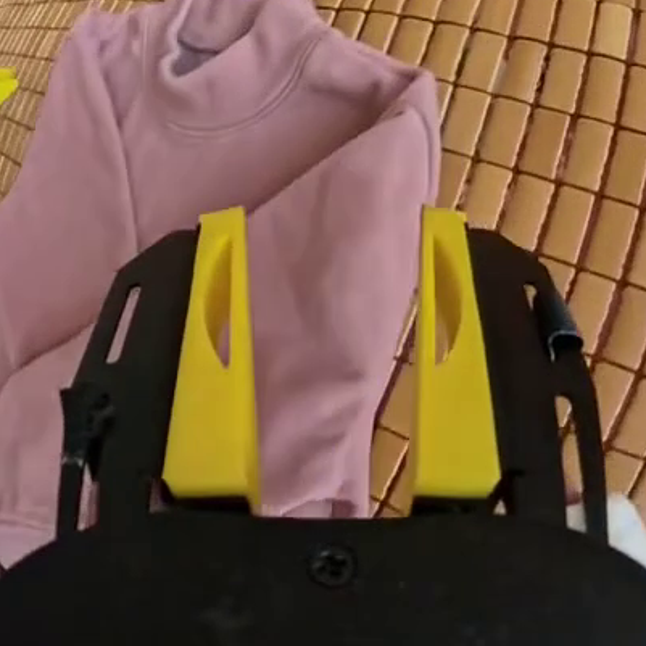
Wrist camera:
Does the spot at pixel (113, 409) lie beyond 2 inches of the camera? Yes.
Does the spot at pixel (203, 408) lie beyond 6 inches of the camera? No.
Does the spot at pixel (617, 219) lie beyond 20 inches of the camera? No.
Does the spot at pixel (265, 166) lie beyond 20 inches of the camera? No.
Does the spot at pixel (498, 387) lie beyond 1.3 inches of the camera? Yes.
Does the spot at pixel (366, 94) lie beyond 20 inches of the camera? No.
